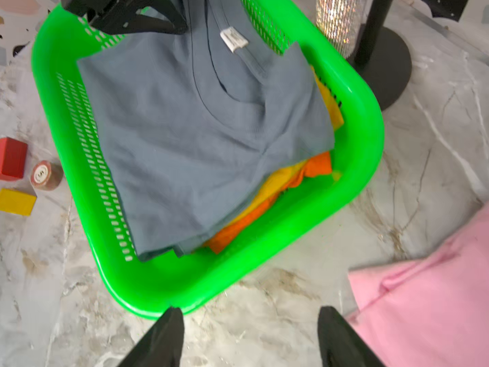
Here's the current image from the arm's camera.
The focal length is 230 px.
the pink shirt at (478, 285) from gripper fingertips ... 24.3 cm.
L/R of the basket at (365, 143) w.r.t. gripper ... Right.
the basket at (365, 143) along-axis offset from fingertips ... 11.0 cm.
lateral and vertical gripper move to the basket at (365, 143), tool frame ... 8.6 cm right / 3.7 cm up.
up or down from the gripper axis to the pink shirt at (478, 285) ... Down.
